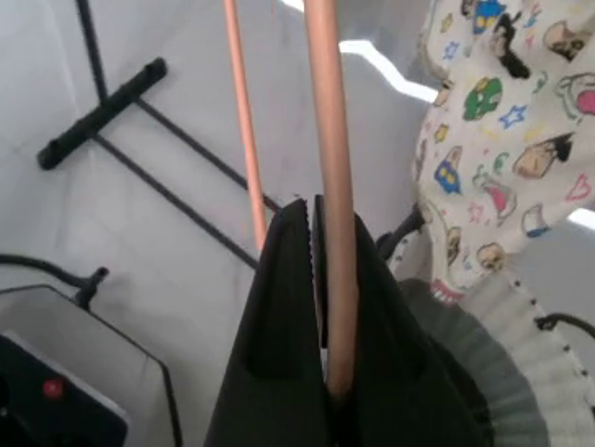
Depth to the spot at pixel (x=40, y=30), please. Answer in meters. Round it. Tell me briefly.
Approximately 1.31 m.
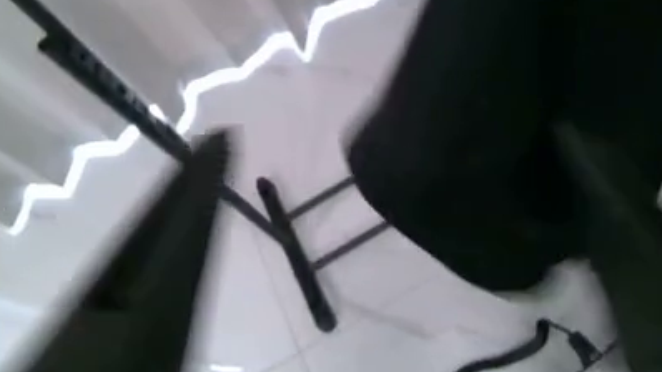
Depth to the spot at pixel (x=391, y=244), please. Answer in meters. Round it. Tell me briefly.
Approximately 1.16 m.
